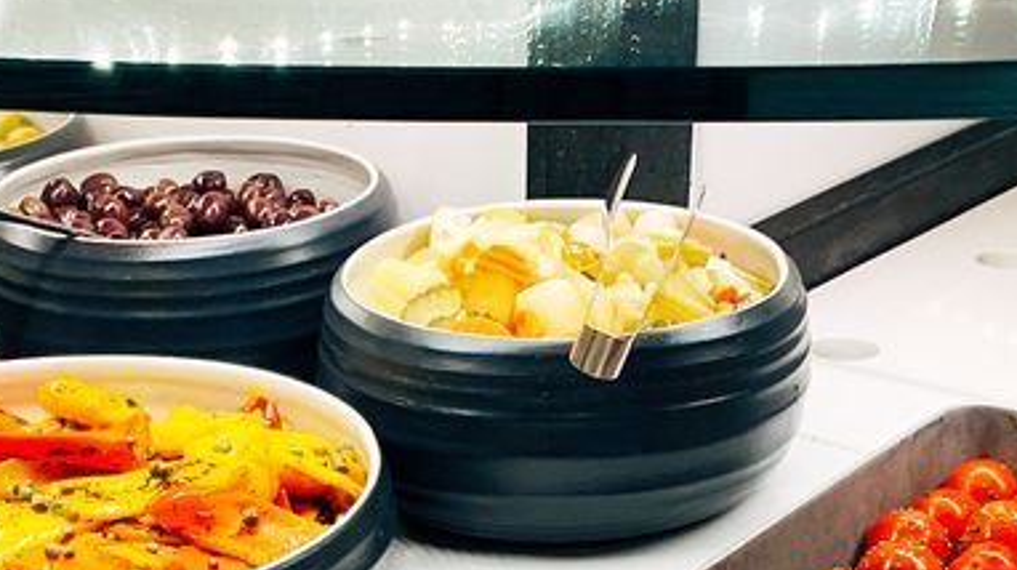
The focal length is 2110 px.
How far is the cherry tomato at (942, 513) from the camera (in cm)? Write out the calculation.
Endpoints: (918, 498), (959, 539)
Actual size ≈ 3.5 cm
Size in pixels = √((959 − 918)² + (539 − 498)²) = 58 px
Distance = focal length × actual size / size in pixels = 2110 × 3.5 / 58 = 127.3 cm
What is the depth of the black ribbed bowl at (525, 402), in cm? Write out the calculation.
Endpoints: (319, 374), (809, 374)
Actual size ≈ 30.7 cm
Size in pixels = 809 − 319 = 490 px
Distance = focal length × actual size / size in pixels = 2110 × 30.7 / 490 = 132.2 cm
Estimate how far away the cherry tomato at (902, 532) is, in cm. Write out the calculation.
Endpoints: (865, 539), (952, 545)
Actual size ≈ 5.1 cm
Size in pixels = √((952 − 865)² + (545 − 539)²) = 87 px
Distance = focal length × actual size / size in pixels = 2110 × 5.1 / 87 = 123.7 cm
